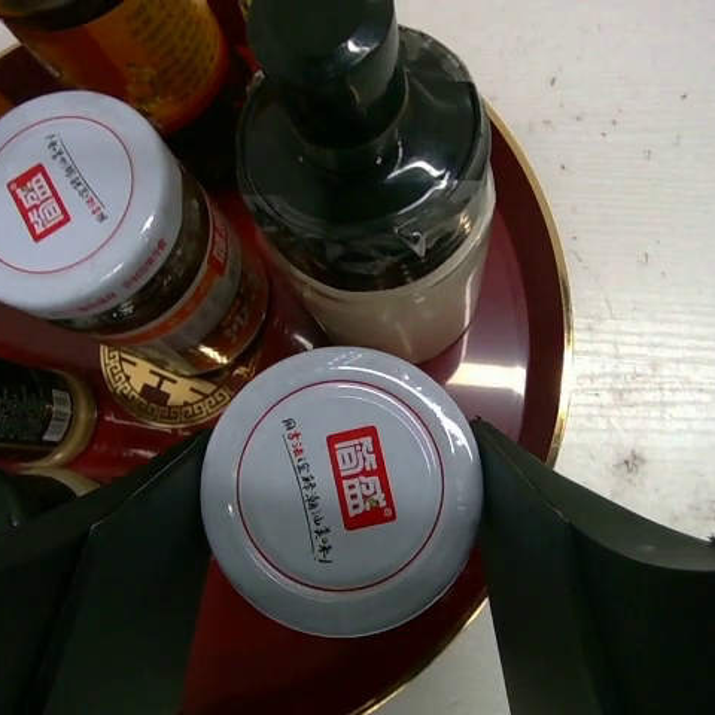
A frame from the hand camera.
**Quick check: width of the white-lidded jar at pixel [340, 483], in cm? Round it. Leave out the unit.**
6

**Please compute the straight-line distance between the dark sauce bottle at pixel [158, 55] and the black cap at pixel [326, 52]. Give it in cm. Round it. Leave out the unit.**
12

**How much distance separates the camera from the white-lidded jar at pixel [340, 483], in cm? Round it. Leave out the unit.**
12

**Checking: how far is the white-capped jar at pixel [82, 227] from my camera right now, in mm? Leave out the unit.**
148

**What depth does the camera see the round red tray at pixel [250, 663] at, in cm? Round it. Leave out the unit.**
21

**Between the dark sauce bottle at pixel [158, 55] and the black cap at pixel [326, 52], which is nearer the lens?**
black cap

